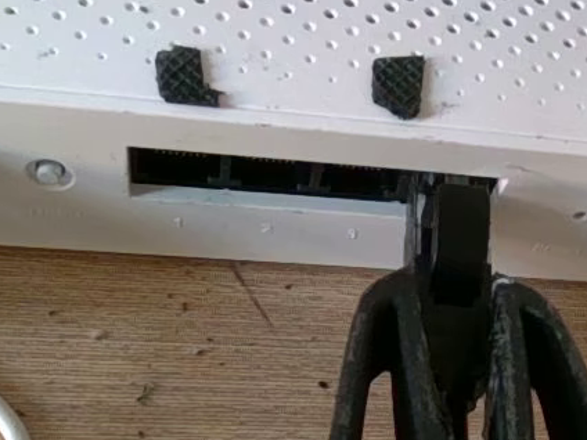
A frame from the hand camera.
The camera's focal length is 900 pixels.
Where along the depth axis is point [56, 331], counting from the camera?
about 14.3 cm

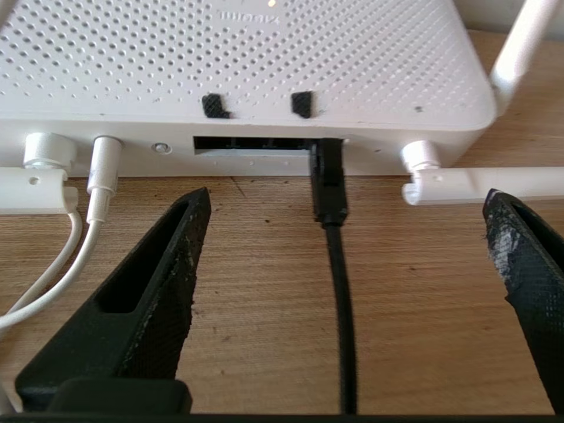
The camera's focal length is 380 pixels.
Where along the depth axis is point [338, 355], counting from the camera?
about 13.1 cm

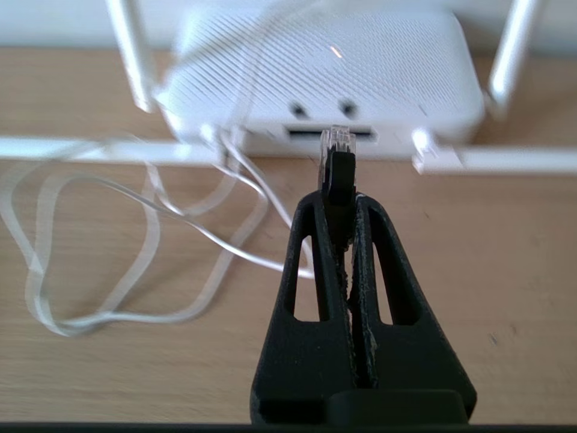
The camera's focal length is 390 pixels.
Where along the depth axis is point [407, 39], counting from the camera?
about 26.7 cm

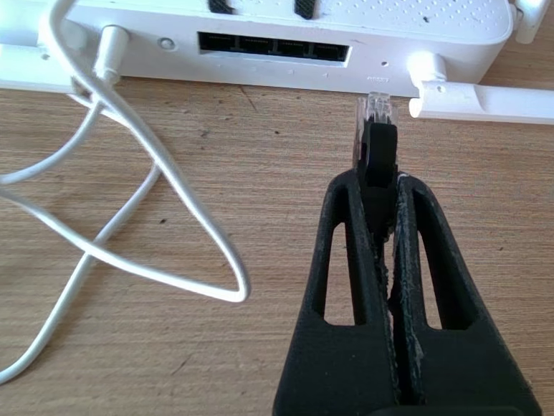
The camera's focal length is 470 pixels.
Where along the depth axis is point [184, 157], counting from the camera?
about 17.8 cm

